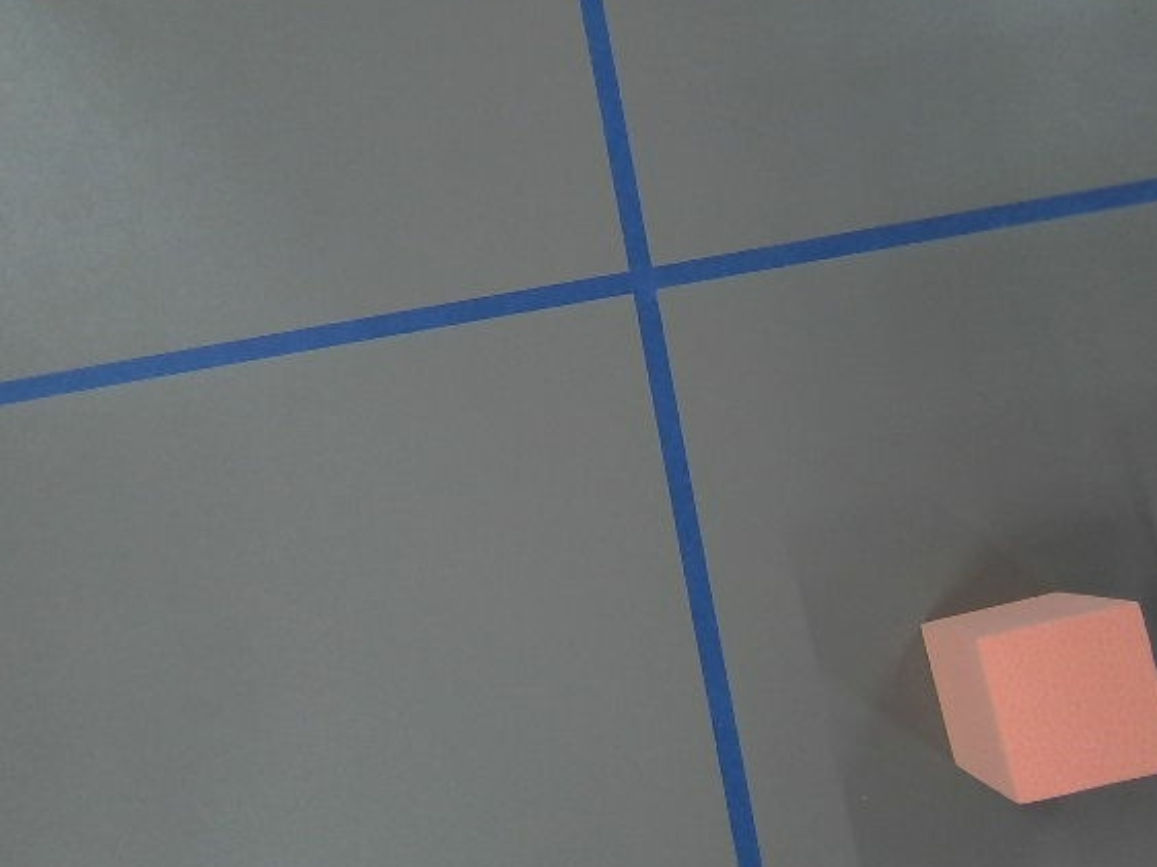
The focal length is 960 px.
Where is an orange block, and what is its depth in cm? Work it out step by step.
Pixel: (1053, 697)
Endpoints: (944, 721), (1156, 671)
Apparent size = sqrt((1156 - 944)^2 + (721 - 671)^2) = 218 px
True size: about 8.1 cm
Depth = focal length * true size / apparent size = 960 * 8.1 / 218 = 35.7 cm
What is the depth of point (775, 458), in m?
0.410
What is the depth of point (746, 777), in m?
0.401
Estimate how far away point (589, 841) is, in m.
0.401
